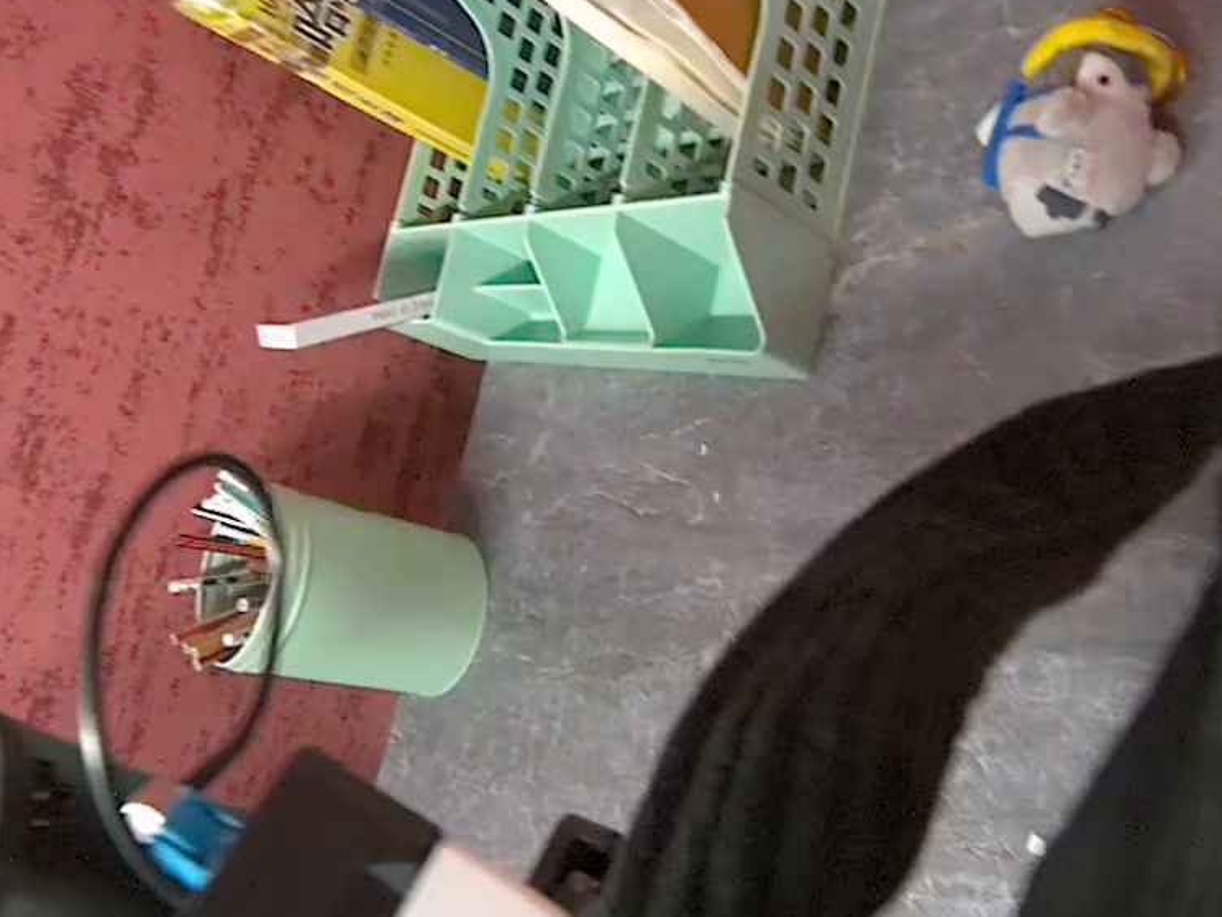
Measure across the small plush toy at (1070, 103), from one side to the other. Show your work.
Actual size ≈ 7.6 cm
Opposite edges: (1029, 51), (1146, 197)
Apparent size = √((1146 - 1029)² + (197 - 51)²) = 187 px
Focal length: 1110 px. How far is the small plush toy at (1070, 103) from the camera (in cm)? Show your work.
Depth = focal length · actual size / apparent size = 1110 · 7.6 / 187 = 45.1 cm
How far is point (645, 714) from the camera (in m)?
0.61
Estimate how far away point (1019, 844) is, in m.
0.44
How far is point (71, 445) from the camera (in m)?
0.70
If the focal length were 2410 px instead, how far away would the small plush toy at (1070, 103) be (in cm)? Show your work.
Depth = focal length · actual size / apparent size = 2410 · 7.6 / 187 = 97.9 cm
